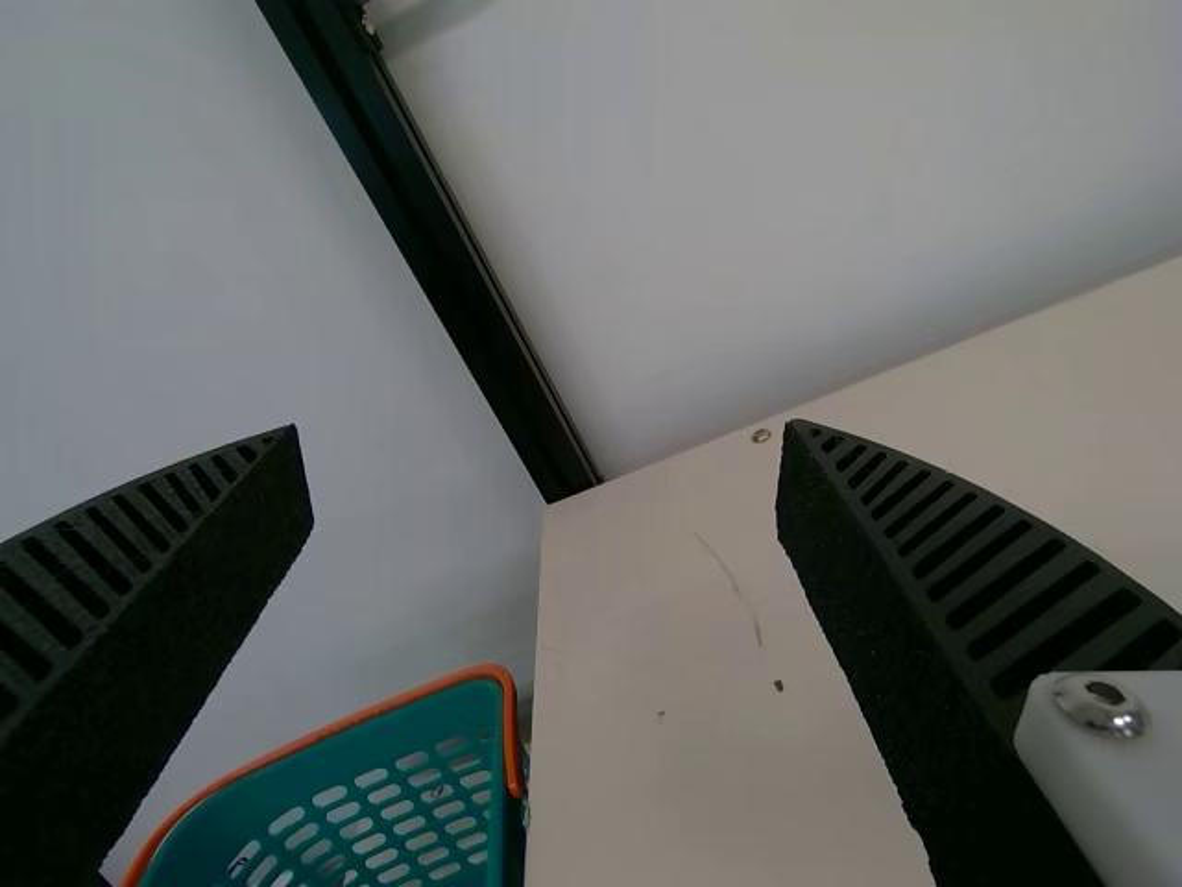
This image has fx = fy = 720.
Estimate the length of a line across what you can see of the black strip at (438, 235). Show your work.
Physical size ≈ 4.6 cm
Edge pixels: (403, 256), (463, 221)
Size in pixels = √((463 - 403)² + (256 - 221)²) = 69 px
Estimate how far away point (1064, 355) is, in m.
0.447
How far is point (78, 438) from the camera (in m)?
0.564
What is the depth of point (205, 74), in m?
0.447
